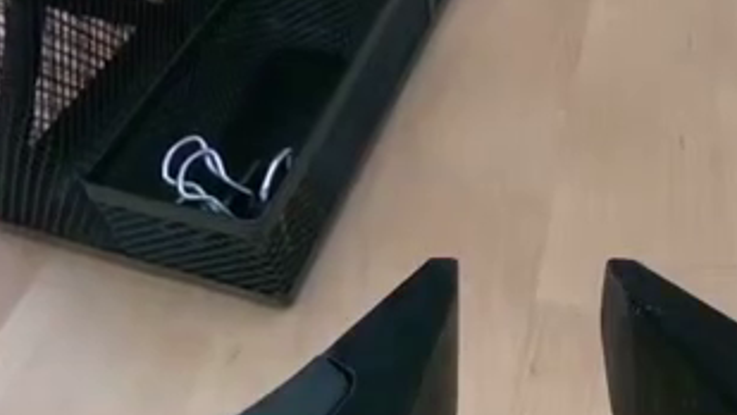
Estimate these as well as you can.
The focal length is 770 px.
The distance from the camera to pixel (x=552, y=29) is 27.4 cm.
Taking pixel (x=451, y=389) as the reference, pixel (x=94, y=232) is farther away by 13.2 cm.
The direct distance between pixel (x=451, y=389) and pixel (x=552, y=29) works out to 20.9 cm.
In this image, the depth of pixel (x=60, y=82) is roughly 21.4 cm.
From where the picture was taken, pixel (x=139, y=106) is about 23.2 cm away.
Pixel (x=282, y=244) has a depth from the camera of 20.5 cm.
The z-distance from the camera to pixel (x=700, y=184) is 22.2 cm.
